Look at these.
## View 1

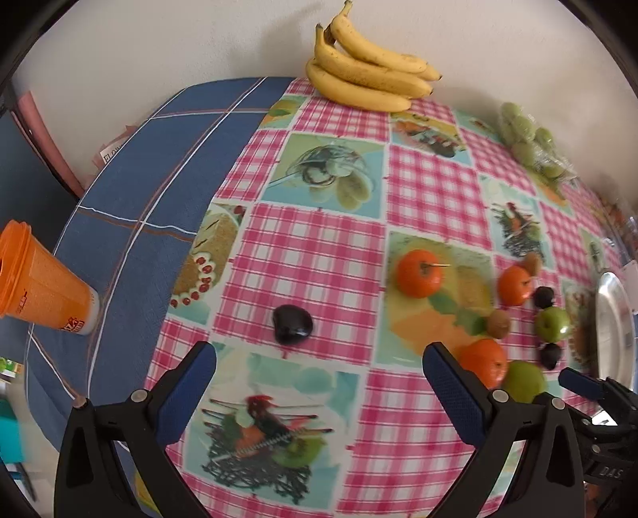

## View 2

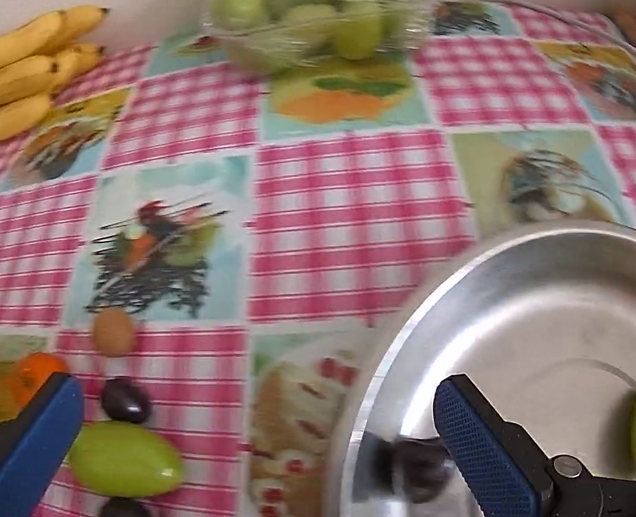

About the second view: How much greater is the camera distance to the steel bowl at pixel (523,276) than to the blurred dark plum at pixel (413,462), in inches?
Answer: 1.5 inches
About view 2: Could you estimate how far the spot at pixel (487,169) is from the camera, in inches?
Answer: 9.7 inches
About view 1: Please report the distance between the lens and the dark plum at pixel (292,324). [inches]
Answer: 6.3 inches
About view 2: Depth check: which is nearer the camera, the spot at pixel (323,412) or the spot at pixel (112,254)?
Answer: the spot at pixel (323,412)
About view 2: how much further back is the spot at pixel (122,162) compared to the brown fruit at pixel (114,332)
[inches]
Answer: 3.6 inches
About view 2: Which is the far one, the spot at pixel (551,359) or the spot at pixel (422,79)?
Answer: the spot at pixel (422,79)
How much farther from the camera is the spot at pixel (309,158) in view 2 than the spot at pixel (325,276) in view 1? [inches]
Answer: 2.7 inches
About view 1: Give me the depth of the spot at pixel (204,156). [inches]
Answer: 10.2 inches
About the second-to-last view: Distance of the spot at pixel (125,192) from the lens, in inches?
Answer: 9.5 inches
